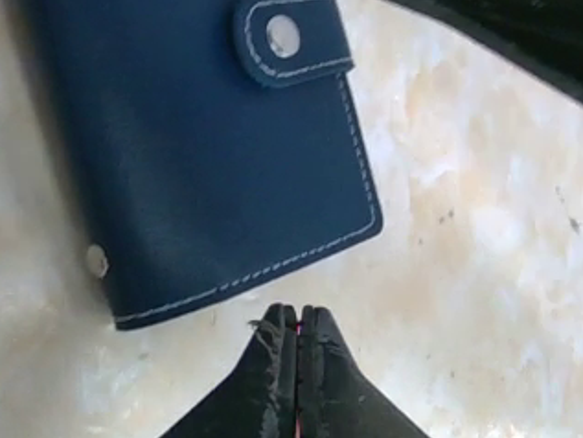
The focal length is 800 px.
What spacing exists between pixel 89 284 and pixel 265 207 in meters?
0.04

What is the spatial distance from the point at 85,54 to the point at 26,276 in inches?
1.83

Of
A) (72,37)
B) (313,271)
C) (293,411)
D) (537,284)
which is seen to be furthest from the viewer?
(537,284)

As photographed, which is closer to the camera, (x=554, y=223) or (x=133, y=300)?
(x=133, y=300)

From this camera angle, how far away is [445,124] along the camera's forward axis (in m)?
0.26

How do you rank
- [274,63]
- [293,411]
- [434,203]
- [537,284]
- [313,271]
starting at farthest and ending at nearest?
[537,284]
[434,203]
[313,271]
[274,63]
[293,411]

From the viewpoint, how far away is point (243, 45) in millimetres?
175

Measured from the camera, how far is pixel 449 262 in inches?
9.92

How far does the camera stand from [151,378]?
7.03 inches

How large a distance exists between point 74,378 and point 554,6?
118mm

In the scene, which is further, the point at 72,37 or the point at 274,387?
the point at 72,37

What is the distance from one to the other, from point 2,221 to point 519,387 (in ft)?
0.60

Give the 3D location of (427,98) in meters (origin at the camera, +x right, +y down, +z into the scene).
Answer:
(0.043, -0.038, 0.253)

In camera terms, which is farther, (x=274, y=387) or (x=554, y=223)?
(x=554, y=223)

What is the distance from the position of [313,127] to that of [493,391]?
12.2 centimetres

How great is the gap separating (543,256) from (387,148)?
0.09 metres

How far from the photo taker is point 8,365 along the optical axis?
0.518 feet

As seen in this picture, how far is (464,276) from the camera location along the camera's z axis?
25.7 cm

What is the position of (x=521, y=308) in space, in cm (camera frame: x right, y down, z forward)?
(8.0, 3.1, 27.6)

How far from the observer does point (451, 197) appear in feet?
0.84

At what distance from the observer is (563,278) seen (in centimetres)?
29.5

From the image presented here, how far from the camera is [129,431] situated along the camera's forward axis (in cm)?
17.4

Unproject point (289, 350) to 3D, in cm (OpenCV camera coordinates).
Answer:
(0.0, 1.9, 11.7)
